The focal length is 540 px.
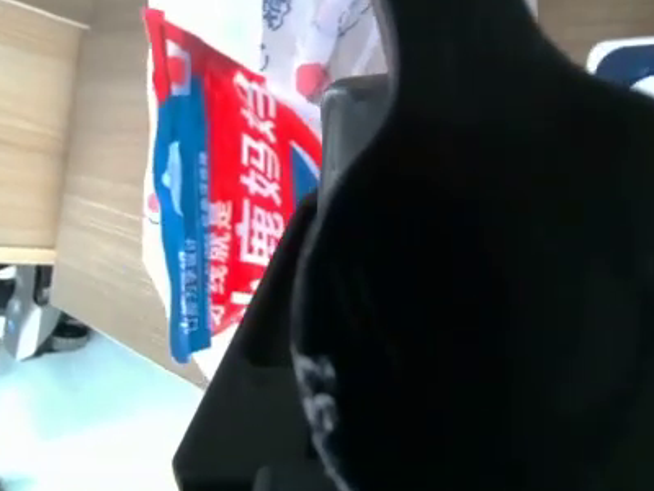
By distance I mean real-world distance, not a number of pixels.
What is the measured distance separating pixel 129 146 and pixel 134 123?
0.023m

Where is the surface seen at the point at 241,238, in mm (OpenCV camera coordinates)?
(-39, -4, 254)

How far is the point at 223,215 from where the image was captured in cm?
24.8

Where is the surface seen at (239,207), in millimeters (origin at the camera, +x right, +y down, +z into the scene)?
(-40, -18, 253)

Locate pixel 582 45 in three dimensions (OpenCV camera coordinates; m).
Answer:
(0.134, -0.105, 0.265)

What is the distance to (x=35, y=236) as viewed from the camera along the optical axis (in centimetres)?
65.7

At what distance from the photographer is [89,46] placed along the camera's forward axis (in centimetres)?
62.1

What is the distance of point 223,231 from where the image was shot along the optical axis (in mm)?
249

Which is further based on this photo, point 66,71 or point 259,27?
point 66,71

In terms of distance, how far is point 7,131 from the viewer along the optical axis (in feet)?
1.988

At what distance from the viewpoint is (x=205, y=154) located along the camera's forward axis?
23.9 centimetres

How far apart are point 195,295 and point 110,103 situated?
42.4cm

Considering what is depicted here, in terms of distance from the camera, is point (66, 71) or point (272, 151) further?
point (66, 71)

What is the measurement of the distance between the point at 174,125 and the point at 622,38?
0.714 ft

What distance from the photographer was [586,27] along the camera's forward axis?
0.264m

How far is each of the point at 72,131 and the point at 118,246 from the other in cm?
18.9

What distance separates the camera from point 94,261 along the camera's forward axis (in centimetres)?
57.1

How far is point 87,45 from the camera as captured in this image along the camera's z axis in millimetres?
623

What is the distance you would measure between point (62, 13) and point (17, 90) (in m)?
0.097

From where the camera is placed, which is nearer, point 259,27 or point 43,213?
point 259,27

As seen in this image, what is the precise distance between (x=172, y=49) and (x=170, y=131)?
0.033 metres
